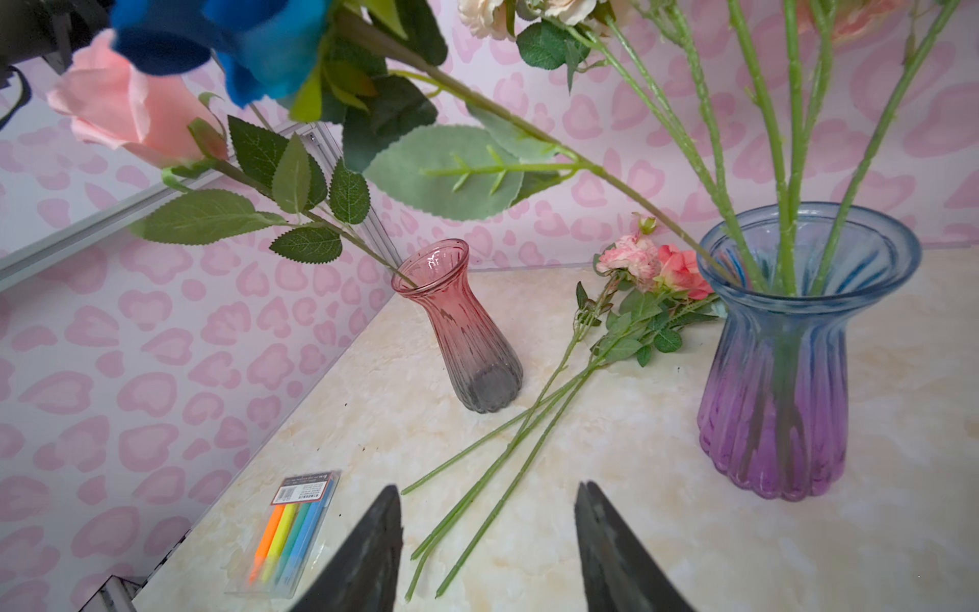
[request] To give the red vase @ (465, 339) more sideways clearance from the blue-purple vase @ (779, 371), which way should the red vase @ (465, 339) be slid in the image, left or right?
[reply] left
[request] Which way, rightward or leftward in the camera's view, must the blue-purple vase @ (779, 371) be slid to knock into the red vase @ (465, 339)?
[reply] leftward
